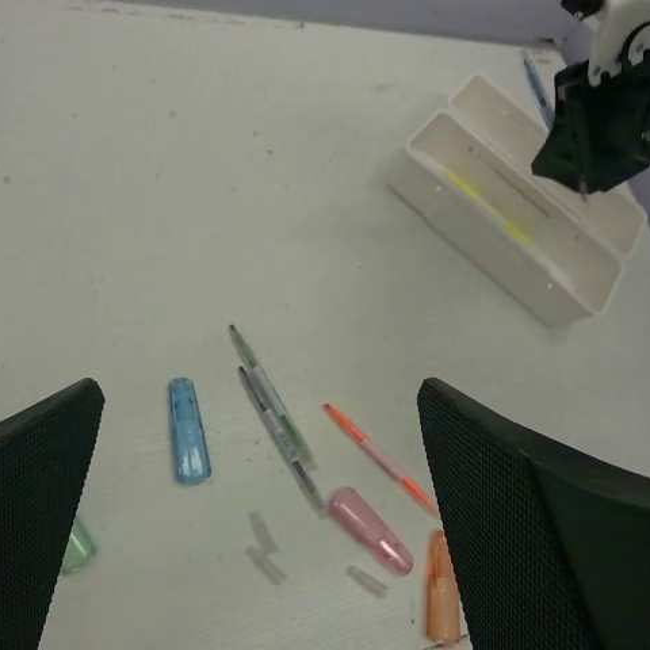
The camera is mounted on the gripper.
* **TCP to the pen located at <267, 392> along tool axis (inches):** 7.3
